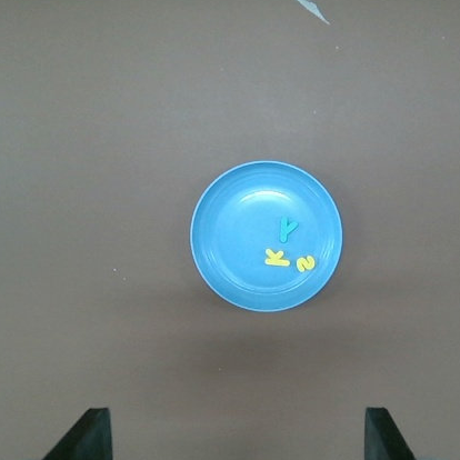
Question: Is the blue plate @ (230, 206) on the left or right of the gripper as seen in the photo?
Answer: left

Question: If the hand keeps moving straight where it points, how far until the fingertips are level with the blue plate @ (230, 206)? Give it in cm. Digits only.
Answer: 41

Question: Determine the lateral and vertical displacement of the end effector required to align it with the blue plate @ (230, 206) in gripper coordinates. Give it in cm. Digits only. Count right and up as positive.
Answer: (-4, 9)

